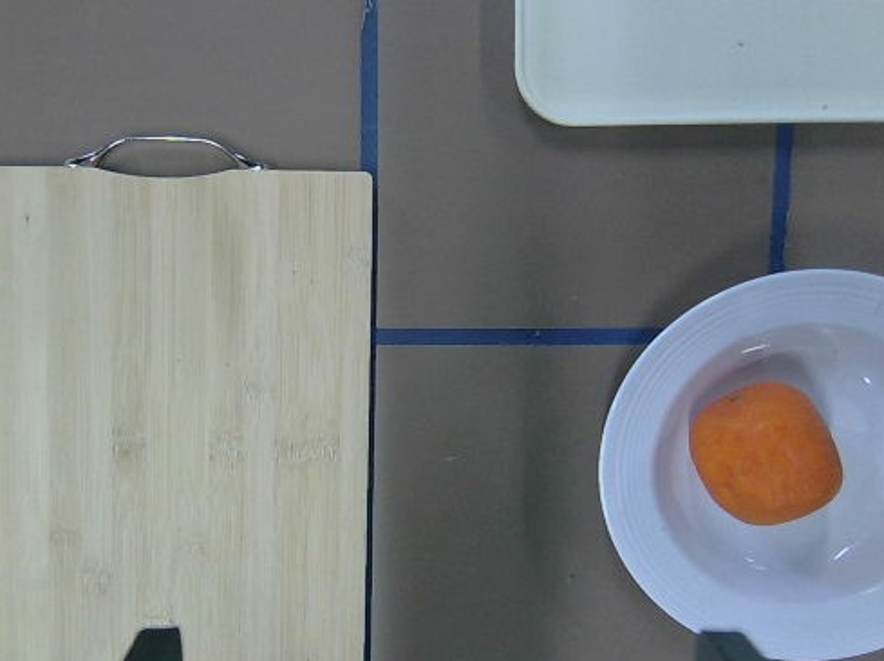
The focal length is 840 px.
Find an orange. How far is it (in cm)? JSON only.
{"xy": [763, 452], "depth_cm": 45.1}
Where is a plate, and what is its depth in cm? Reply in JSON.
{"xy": [816, 587], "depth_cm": 50.4}
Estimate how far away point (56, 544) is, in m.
0.508
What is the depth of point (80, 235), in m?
0.489
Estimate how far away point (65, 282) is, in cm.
49.2
